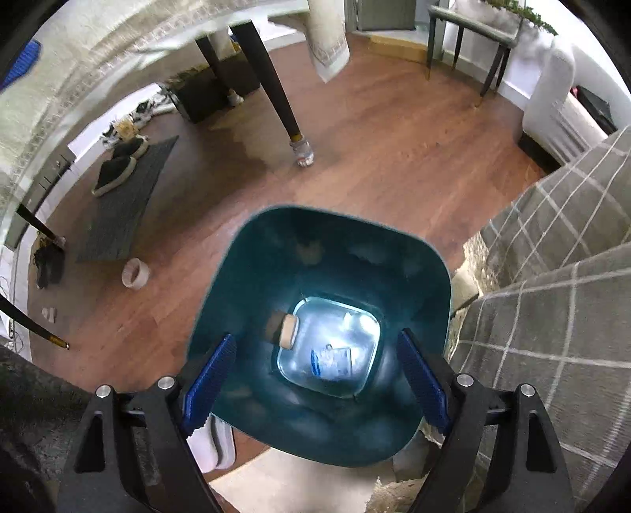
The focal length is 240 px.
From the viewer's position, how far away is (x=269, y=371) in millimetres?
423

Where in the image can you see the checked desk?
[572,276]

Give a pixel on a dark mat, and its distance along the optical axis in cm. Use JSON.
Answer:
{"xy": [118, 221], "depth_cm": 66.4}

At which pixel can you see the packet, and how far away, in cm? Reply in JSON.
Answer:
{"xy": [333, 361], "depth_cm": 42.7}

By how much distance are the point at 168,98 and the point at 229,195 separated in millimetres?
1049

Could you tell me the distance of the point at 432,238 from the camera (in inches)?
21.01

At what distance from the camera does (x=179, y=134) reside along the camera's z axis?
80.7cm

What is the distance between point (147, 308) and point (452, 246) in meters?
0.805

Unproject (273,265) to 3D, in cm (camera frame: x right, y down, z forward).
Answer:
(-5.9, -0.1, 34.1)

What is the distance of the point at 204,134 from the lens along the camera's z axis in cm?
77.4

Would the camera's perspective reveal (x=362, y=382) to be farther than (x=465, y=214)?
No

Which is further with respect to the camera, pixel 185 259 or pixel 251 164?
pixel 251 164

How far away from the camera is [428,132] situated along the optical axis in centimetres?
67.8

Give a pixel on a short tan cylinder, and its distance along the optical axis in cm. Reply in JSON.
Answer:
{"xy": [288, 331], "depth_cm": 45.3}

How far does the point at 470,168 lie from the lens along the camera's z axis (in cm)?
61.0

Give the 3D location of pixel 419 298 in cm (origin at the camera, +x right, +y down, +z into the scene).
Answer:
(12.8, 3.9, 27.4)

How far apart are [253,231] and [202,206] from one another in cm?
47.3

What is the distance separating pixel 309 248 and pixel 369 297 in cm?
17.7

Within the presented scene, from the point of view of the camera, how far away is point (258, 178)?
645 mm

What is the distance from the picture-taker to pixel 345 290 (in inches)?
17.91

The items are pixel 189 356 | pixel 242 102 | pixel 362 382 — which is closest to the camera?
pixel 189 356
